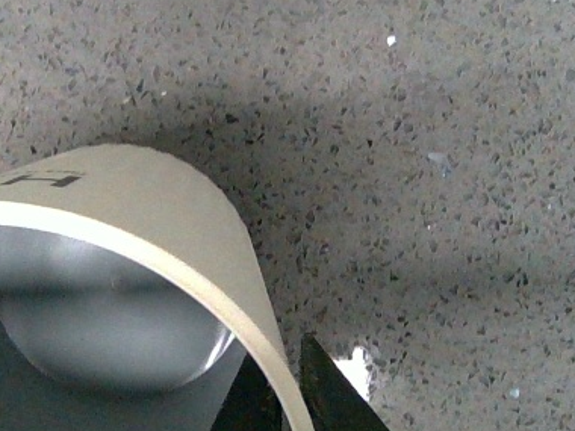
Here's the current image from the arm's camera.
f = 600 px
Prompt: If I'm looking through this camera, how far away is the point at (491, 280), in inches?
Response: 7 inches

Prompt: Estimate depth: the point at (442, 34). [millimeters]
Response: 180 millimeters

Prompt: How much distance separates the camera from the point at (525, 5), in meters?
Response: 0.18 meters

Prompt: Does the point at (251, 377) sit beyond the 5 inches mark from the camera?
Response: no

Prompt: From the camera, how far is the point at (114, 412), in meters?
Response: 0.16 meters

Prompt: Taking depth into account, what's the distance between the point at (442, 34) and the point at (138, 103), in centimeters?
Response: 9 centimeters

